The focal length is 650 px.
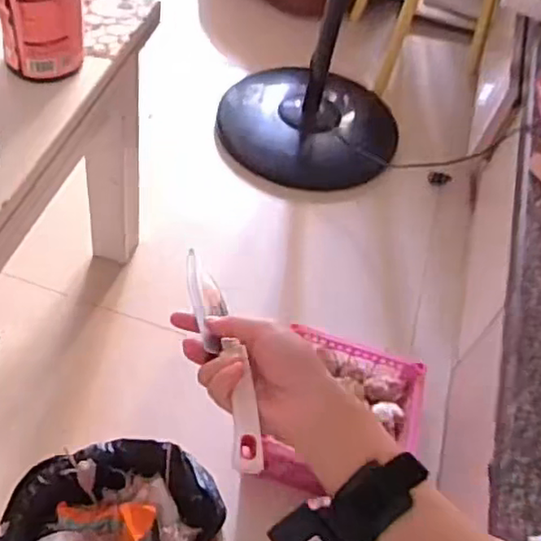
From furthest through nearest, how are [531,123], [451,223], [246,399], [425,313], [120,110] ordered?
[451,223], [425,313], [531,123], [120,110], [246,399]

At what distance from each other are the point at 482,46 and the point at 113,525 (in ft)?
5.119

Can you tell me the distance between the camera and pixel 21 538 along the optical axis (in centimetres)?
64.2

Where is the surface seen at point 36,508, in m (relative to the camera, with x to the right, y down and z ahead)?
(-0.256, 0.260, 0.663)

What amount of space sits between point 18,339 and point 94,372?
14.8 centimetres

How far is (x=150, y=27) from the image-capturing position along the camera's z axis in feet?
2.923

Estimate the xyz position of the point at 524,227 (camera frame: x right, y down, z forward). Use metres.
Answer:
(0.348, -0.058, 0.996)

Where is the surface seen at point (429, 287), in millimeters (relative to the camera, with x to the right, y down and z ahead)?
(293, 37, 1318)

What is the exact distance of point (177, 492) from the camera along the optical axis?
2.314 feet

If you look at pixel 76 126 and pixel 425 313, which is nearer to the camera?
pixel 76 126

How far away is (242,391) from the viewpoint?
18.42 inches

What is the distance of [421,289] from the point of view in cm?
131.9

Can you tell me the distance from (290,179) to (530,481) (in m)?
0.915

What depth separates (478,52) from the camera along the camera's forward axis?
180.9 centimetres

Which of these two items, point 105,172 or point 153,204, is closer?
point 105,172

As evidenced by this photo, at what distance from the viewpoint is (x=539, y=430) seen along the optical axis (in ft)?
2.584

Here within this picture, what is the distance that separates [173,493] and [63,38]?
1.727 ft

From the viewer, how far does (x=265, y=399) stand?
46.3cm

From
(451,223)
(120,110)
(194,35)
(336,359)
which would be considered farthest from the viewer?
(194,35)

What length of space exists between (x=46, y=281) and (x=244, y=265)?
390 millimetres

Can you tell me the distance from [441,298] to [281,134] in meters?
0.495

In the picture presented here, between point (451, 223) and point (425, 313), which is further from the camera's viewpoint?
point (451, 223)

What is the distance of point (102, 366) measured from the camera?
3.519 feet
